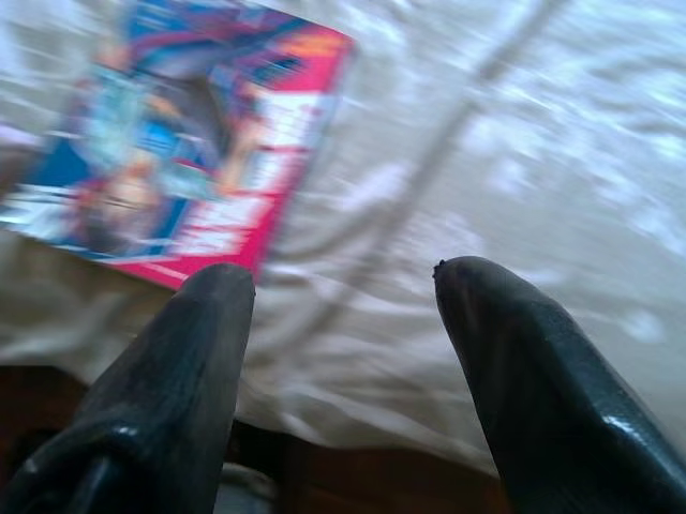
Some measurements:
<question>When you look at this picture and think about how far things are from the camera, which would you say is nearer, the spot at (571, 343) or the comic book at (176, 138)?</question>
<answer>The spot at (571, 343)</answer>
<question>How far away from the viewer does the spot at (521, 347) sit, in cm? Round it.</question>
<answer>7 cm</answer>
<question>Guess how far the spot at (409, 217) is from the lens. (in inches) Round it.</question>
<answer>13 in</answer>
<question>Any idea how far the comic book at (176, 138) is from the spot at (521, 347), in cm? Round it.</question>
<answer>29 cm</answer>
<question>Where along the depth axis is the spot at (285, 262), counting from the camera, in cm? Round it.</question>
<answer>31 cm</answer>
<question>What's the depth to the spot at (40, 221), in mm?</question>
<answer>281 mm</answer>
